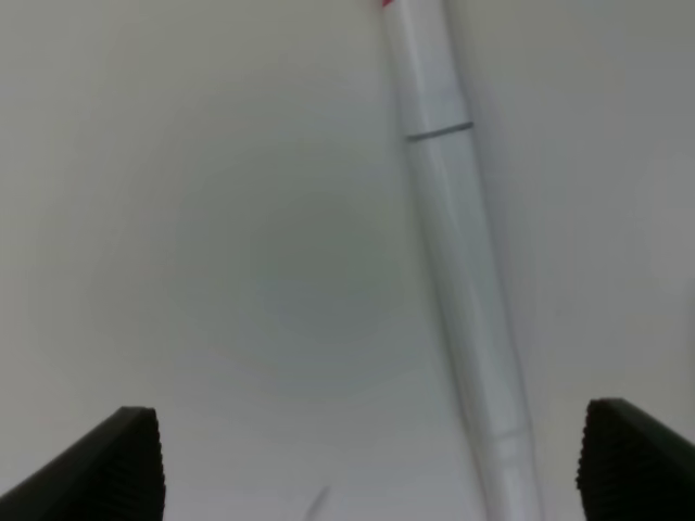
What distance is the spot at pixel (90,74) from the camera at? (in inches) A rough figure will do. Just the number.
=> 6
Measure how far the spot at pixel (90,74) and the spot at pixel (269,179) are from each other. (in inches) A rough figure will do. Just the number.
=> 2
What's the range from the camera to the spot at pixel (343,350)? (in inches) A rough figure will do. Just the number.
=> 7
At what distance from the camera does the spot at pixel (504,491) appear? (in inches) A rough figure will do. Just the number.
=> 7
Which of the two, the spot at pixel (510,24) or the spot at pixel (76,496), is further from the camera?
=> spot at pixel (510,24)
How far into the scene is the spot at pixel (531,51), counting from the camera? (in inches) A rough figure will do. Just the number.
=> 7
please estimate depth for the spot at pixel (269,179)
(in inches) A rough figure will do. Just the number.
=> 6
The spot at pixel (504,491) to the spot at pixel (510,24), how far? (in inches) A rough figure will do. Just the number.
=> 5
